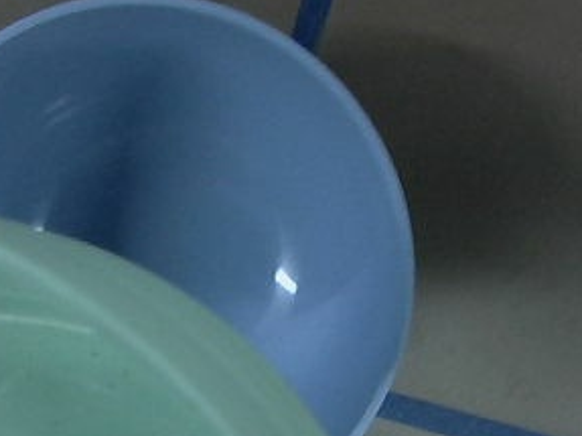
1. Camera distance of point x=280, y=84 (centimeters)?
Somewhere near 27.2 centimeters.
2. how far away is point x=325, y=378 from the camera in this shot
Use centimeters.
About 29.0 centimeters.
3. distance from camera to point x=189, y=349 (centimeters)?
Around 14.5 centimeters.
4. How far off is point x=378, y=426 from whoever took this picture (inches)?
Maybe 12.7 inches.
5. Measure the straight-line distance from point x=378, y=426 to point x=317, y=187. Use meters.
That's roughly 0.089 meters.
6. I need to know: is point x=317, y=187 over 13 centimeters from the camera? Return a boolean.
True
